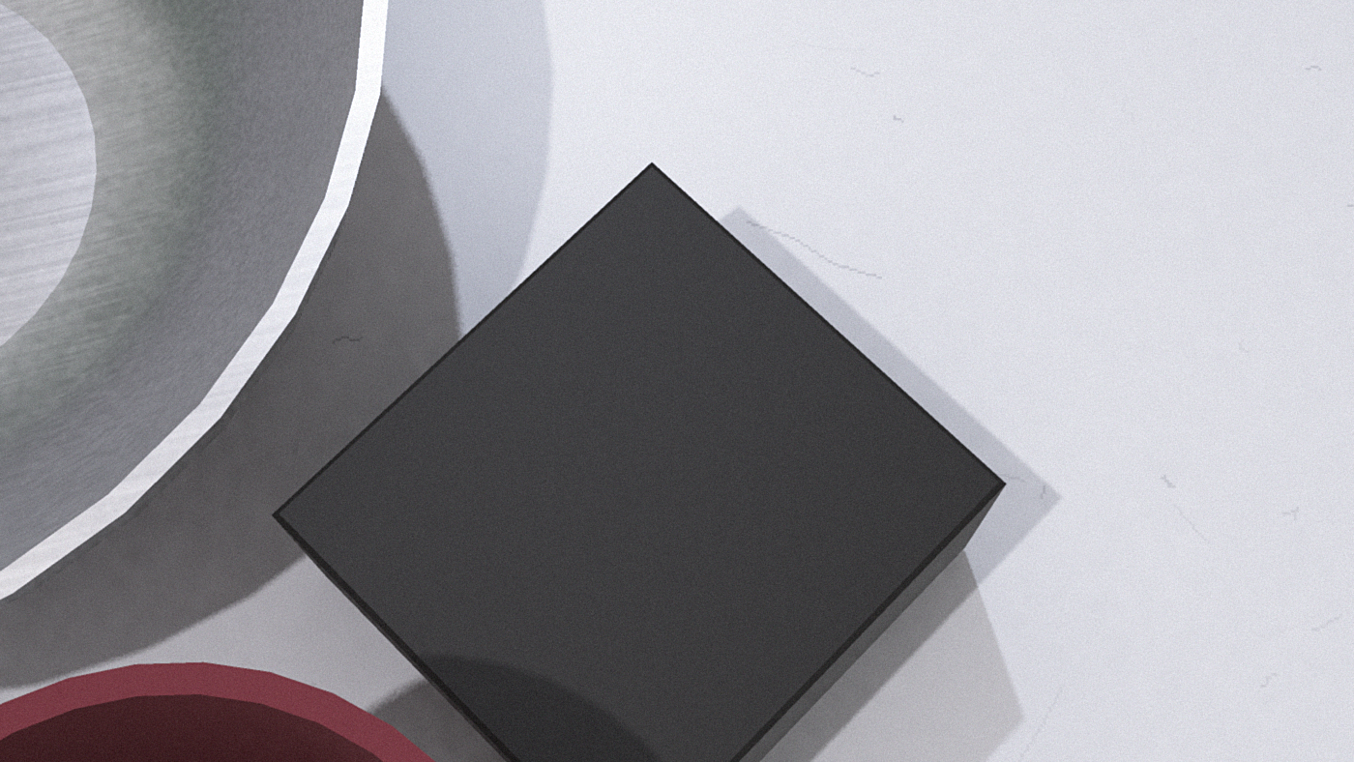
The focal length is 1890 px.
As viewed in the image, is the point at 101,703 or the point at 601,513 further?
the point at 601,513

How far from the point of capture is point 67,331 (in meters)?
0.275

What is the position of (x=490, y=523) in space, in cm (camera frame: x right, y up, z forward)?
(-2.3, -1.8, 23.3)

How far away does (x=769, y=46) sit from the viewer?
29.5cm

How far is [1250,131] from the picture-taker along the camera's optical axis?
0.951ft

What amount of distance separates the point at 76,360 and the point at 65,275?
14 mm

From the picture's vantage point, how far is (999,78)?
0.293m

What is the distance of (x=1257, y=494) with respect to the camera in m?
0.273

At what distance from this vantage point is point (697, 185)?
0.288 meters

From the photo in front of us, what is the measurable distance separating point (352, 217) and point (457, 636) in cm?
8.3

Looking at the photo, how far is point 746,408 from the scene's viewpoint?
237 mm

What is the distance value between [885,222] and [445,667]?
102 millimetres

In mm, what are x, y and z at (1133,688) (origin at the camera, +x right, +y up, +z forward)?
(64, -43, 264)

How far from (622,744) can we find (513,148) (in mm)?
104

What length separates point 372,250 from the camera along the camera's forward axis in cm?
28.4

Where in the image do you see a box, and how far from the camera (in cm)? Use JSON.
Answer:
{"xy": [642, 501], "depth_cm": 23.3}

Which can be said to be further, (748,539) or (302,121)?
(302,121)

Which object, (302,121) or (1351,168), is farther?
(1351,168)
